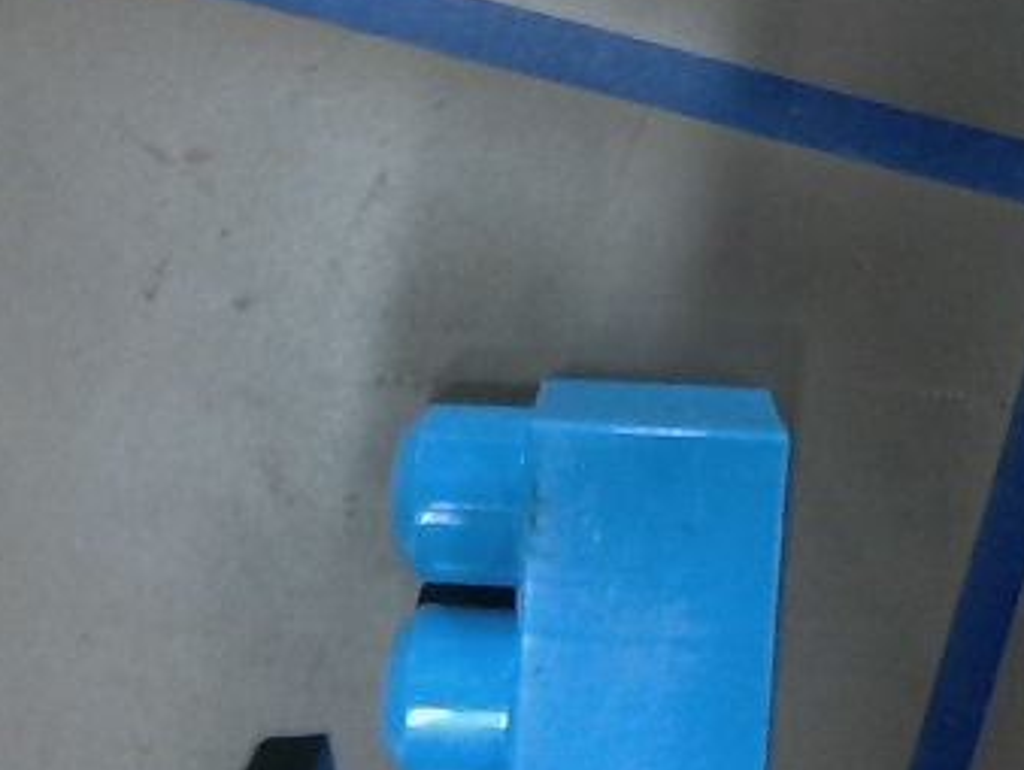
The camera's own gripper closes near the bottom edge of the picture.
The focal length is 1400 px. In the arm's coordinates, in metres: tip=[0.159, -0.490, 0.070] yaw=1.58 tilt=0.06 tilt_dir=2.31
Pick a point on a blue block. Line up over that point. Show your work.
Blue block: at (607, 701)
Where the gripper would land: (741, 630)
Gap right in the picture ≈ -0.020 m
Gap up in the picture ≈ -0.010 m
Picture right, in the arm's axes = (cos(yaw), sin(yaw)) = (cos(1.58), sin(1.58)) = (-0.009, 1.000)
Picture up, in the arm's axes = (-sin(yaw), cos(yaw)) = (-1.000, -0.009)
Move = gap right × picture right + gap up × picture up = -0.020 × (-0.009, 1.000) + (-0.010) × (-1.000, -0.009) = (0.010, -0.020) m
Goal = tip + move = (0.159, -0.490) + (0.010, -0.020) = (0.169, -0.510) m
Distance to move = √(0.010² + (-0.020)²) = 0.022 m
Lined up already (within 0.02 m)? 0.022 ≥ 0.02, so no
